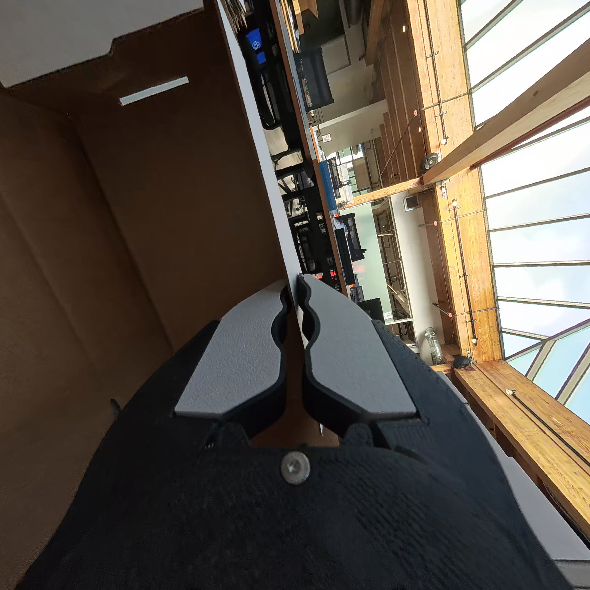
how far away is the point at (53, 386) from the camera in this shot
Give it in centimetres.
Roughly 10.5 cm.
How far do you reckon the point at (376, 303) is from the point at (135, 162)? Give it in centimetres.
I'd say 460.7 cm.
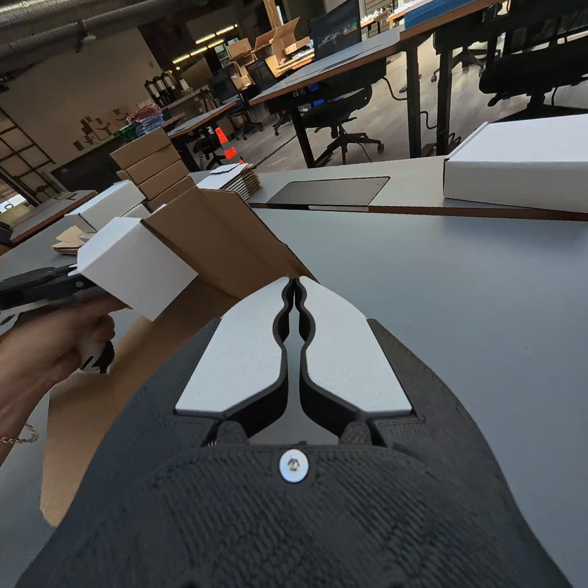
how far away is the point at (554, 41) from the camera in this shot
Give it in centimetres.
Roughly 135.5 cm.
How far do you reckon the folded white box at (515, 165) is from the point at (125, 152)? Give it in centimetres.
I'd say 80.7 cm.
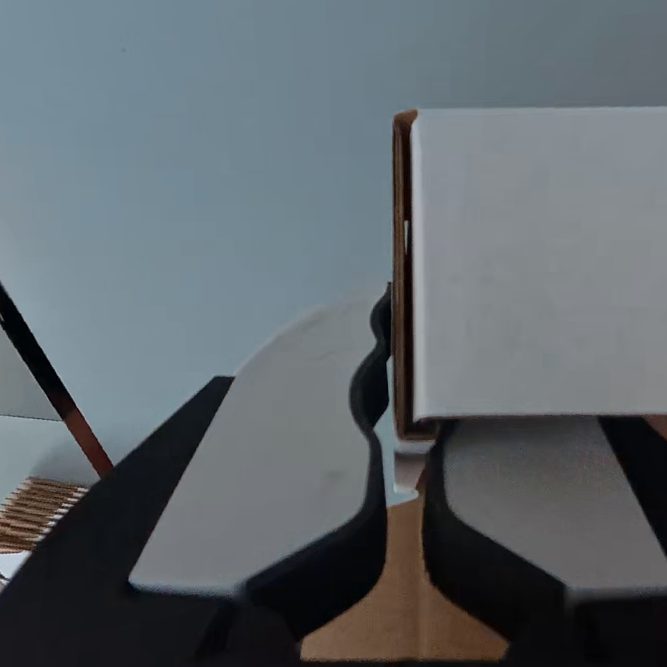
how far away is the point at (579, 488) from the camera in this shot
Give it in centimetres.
Roughly 7.1 cm.
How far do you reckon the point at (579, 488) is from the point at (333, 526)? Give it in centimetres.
I'd say 3.3 cm.
